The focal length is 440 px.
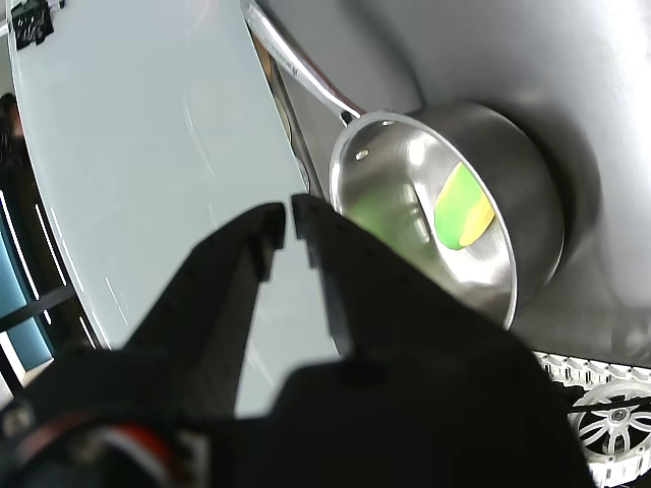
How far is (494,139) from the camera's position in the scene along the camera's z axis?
10.89 inches

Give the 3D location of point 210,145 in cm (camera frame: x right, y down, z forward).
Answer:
(-15.1, -14.6, 60.8)

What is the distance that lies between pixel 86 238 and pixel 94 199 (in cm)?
5.7

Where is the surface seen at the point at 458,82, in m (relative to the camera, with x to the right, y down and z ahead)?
(0.126, -0.144, 0.347)

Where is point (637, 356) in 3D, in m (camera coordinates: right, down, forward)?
(0.276, 0.094, 0.276)

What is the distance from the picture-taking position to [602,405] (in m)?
0.277

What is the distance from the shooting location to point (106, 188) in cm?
55.7

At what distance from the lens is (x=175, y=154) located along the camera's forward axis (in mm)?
590

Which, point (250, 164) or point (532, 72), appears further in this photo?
point (250, 164)

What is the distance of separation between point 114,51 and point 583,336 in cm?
65.9

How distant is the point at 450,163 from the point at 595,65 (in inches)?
7.55

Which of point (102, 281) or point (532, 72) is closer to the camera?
point (532, 72)

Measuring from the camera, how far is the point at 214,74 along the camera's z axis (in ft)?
1.907

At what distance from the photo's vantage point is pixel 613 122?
0.234 meters

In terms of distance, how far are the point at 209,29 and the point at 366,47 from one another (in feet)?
0.889

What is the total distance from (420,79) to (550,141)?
146 mm

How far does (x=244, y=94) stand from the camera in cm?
60.7

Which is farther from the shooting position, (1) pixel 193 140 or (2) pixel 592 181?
(1) pixel 193 140

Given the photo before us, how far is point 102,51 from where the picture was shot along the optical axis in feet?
1.640

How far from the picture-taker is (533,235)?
270mm

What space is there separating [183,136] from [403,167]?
323 mm

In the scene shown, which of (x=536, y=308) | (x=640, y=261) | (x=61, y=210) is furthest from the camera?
(x=61, y=210)

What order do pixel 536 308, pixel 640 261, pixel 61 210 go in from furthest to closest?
pixel 61 210 → pixel 536 308 → pixel 640 261
